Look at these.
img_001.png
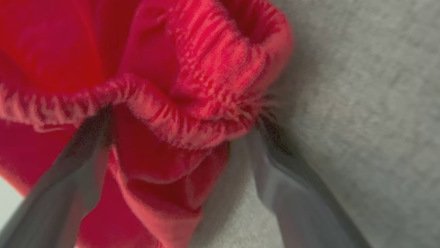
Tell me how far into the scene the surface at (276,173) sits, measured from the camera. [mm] About 79mm
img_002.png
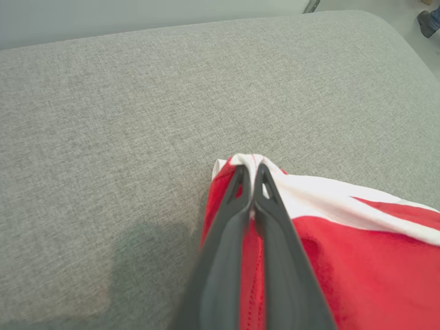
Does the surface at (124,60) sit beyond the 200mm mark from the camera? No
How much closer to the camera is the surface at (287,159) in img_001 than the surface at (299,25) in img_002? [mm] 163mm
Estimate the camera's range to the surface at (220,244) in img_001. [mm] About 147mm
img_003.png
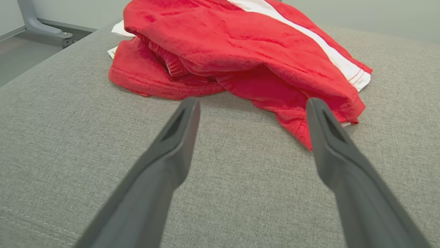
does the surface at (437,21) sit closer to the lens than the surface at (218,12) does No
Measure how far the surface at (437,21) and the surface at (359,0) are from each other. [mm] About 213mm
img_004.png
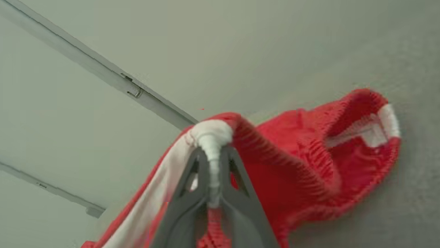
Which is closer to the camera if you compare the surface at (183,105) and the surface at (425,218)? The surface at (425,218)
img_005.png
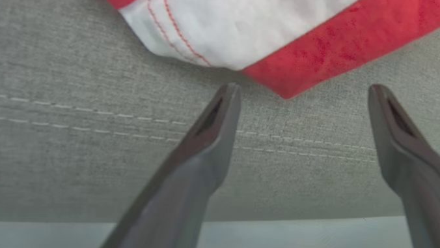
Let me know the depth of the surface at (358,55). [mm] About 117mm
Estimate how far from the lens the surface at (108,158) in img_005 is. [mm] About 137mm
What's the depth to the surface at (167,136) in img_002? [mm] About 145mm
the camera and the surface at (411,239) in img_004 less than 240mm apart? Yes
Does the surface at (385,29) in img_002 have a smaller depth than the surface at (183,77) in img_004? Yes
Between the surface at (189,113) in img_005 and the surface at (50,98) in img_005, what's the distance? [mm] About 47mm
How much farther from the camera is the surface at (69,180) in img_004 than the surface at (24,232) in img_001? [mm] 1062mm
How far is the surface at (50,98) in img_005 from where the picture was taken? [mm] About 120mm
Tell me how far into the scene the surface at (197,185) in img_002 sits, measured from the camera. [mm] About 136mm
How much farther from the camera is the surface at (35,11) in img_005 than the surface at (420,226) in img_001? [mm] 39mm
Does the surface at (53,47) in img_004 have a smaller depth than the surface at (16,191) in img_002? No
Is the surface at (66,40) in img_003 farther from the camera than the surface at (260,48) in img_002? Yes
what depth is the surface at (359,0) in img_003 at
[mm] About 658mm
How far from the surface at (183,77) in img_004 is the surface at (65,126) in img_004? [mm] About 450mm
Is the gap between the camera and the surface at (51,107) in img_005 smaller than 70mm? No
